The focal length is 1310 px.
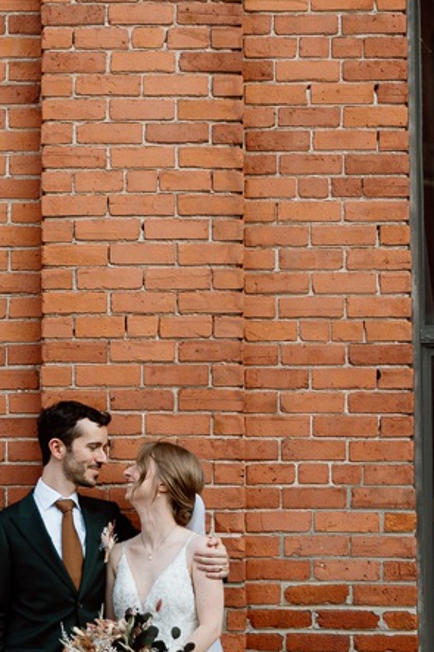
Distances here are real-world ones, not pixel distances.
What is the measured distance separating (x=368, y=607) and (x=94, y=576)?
1.07 meters

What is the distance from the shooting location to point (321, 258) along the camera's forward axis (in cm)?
515

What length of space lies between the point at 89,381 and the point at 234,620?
1052 mm

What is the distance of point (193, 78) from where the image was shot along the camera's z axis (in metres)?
5.07

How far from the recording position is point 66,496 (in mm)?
4716

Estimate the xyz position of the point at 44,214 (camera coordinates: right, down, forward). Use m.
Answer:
(-0.65, -0.42, 4.98)

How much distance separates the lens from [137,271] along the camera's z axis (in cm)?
497

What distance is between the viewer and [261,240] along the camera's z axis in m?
5.14

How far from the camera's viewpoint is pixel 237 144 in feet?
16.6

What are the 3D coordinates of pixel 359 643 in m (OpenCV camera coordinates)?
(0.54, 1.21, 4.97)

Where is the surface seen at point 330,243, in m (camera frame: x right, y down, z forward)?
(0.44, -0.32, 5.16)

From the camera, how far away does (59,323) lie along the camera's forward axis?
492 cm

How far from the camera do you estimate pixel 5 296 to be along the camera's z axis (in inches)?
199

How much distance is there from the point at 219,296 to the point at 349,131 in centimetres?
85

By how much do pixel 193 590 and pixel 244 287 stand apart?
1.21 metres

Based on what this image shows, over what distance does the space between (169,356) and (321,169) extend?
3.14 feet

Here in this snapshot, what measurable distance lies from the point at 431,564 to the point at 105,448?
1.46 meters

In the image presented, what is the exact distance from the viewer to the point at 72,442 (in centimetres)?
465
